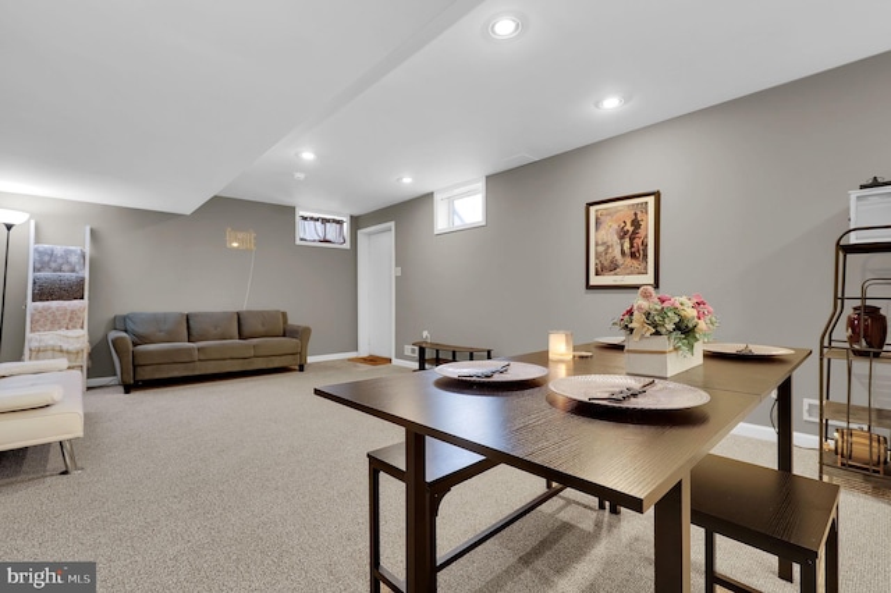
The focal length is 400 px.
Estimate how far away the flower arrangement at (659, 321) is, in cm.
114.2
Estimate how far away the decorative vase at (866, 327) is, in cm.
200.2
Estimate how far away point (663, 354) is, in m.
1.135
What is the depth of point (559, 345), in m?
1.438
